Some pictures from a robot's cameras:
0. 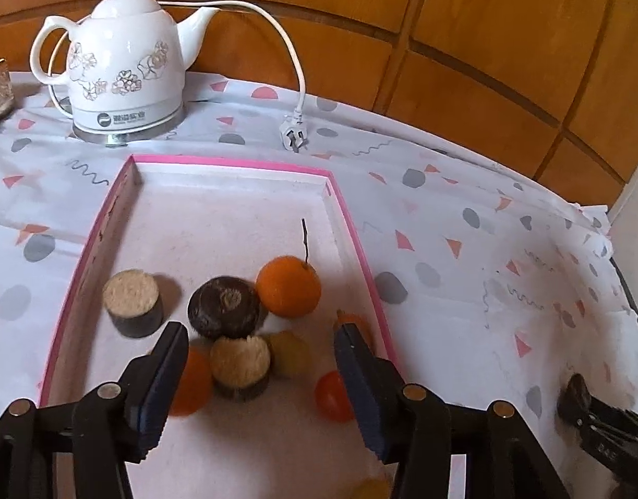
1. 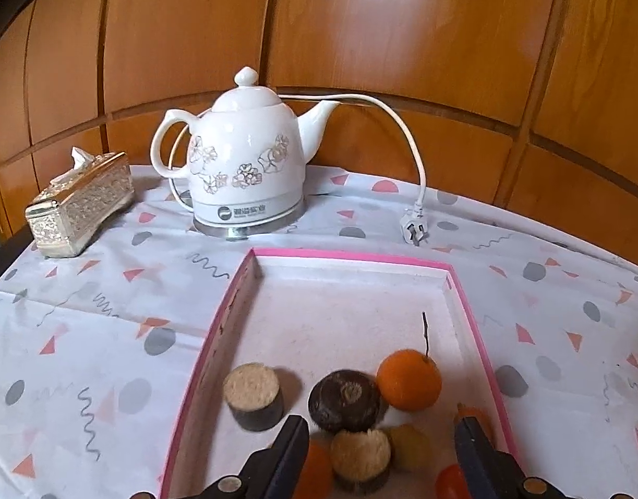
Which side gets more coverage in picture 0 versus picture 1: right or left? right
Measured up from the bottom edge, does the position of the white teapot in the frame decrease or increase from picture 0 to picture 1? decrease
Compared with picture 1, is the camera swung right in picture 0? yes
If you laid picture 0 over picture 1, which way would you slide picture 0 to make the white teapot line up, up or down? down
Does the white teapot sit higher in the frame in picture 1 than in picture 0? no
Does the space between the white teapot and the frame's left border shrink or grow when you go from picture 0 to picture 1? grow
